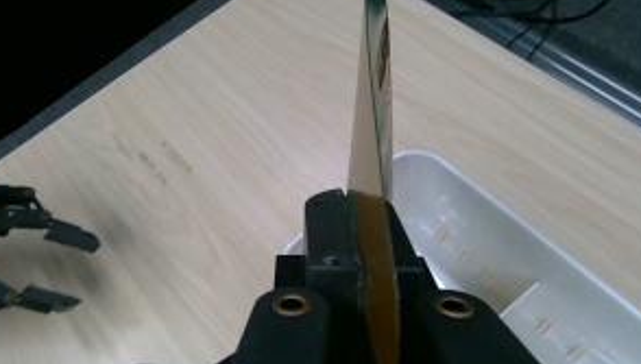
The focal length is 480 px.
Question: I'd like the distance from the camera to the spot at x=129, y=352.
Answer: Roughly 37.4 centimetres from the viewpoint.

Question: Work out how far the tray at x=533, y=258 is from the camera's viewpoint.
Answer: About 30.6 centimetres.

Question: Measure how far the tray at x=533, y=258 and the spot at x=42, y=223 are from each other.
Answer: Looks like 35.5 centimetres.

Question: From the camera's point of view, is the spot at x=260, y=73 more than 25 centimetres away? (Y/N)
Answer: Y

